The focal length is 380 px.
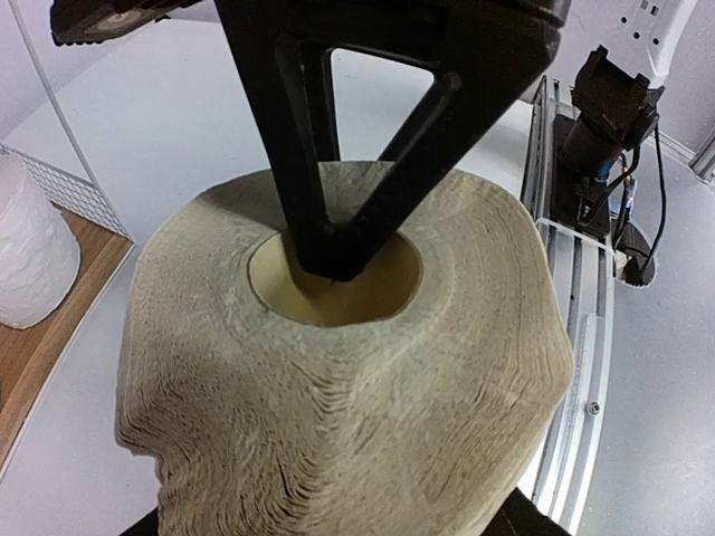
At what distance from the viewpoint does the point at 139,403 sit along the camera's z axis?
2.49 inches

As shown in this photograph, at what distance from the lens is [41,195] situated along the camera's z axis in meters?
0.234

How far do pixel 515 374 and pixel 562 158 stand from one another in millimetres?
402

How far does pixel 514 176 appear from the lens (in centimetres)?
38.4

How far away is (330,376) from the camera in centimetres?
6.5

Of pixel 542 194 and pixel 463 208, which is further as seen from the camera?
pixel 542 194

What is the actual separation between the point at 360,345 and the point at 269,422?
0.071ft

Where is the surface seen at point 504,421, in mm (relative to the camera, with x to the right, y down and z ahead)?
(28, 29, 60)

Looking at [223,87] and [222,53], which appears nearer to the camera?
[223,87]

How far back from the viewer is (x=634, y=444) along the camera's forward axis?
224 millimetres

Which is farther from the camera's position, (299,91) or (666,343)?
(666,343)

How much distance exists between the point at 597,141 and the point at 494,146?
0.123m

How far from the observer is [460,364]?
2.63 inches

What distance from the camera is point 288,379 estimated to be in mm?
66

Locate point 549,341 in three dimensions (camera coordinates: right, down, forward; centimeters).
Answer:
(4.1, 1.6, 6.9)

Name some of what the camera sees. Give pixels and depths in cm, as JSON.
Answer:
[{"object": "white roll", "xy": [28, 257], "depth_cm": 21.7}]

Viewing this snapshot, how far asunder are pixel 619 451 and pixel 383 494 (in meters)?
0.293

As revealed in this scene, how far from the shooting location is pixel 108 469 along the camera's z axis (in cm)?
21.0
